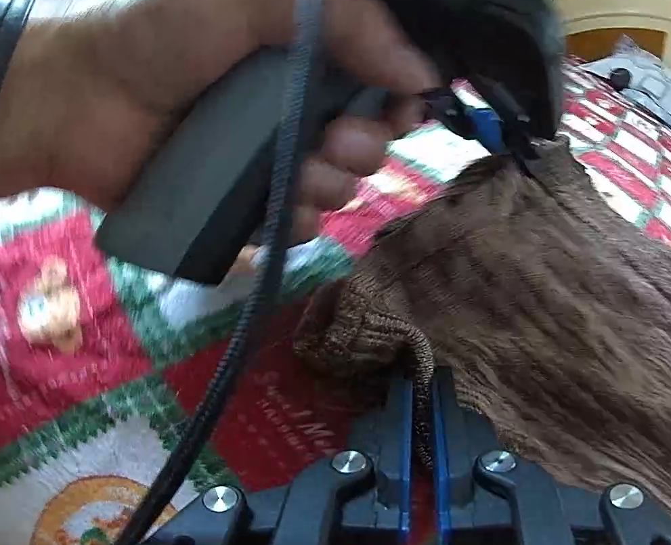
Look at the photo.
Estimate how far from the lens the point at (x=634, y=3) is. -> 101.3 cm
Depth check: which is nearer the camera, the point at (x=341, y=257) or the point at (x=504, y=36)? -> The point at (x=504, y=36)
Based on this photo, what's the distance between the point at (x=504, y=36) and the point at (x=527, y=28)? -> 0.8 cm
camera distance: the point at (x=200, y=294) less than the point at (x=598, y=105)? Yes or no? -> Yes
